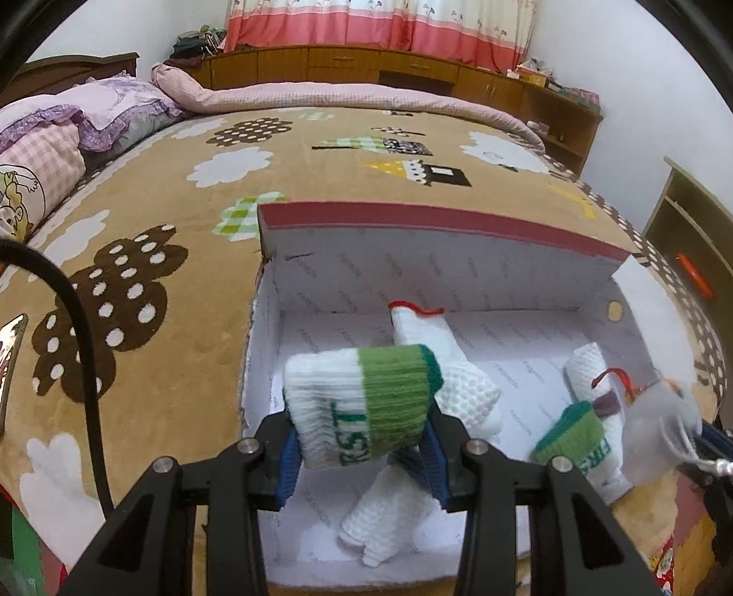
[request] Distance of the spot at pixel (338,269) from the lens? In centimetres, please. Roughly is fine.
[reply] 17 centimetres.
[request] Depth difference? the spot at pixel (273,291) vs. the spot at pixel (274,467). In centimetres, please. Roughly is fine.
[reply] 10 centimetres.
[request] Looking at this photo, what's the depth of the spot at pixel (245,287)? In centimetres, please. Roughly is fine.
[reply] 22 centimetres.
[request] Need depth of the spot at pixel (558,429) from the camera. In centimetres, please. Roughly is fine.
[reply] 14 centimetres.
